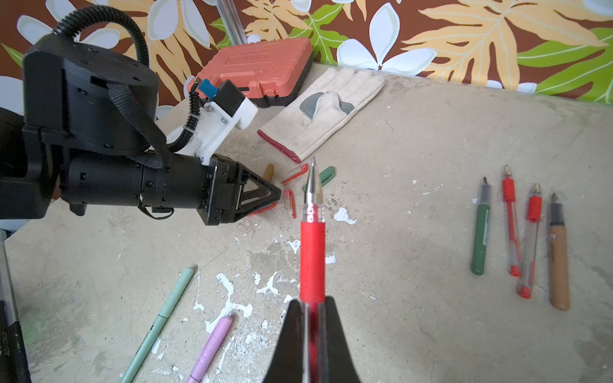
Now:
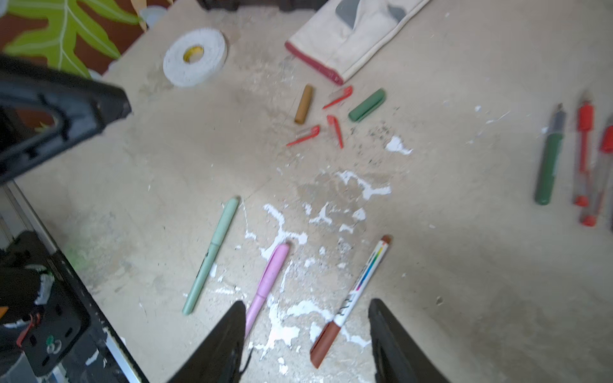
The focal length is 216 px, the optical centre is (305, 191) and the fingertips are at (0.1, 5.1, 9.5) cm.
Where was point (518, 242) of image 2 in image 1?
[458, 316]
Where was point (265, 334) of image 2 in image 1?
out of view
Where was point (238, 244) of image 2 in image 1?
[185, 316]
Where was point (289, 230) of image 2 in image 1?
[236, 301]
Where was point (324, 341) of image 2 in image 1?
out of view
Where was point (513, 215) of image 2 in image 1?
[451, 286]
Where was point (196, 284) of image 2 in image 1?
[134, 362]
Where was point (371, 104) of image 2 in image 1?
[323, 179]
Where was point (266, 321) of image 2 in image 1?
out of view
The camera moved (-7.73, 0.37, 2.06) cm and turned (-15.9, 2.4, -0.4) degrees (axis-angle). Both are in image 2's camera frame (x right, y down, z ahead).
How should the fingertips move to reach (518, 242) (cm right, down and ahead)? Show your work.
Match in image 1: (458, 316)
Lens distortion: small
With the camera's turn undone = (458, 316) rotated by (15.9, -2.4, 0.4) degrees = (429, 244)
Shift in x = 429 - 518 = -89 px
Pixels from centre = 429 - 305 = 124 px
Depth = (focal length * move right - pixels from centre * move ahead) / shift = (216 * (-7.73) - 124 * 2.06) / (-89) = (-1669.68 - 255.44) / (-89) = -1925.12 / (-89) = 21.6 cm
Right of the camera ~ 21.4 cm
Down from the camera ~ 4.8 cm
From the fingertips = (right, down, depth) - fingertips = (21.4, 4.8, 21.6) - (0.1, 5.1, 9.5) = (21.3, -0.3, 12.1) cm
Would the fingertips close on that exact spot? no
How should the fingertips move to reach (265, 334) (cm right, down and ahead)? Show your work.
Match in image 1: out of view, so can't triangulate
Estimated depth ~ 23.5 cm
Right of the camera ~ -4.3 cm
Down from the camera ~ 14.6 cm
From the fingertips = (right, down, depth) - fingertips = (-4.3, 14.6, 23.5) - (0.1, 5.1, 9.5) = (-4.4, 9.5, 14.0) cm
Would the fingertips close on that exact spot? no
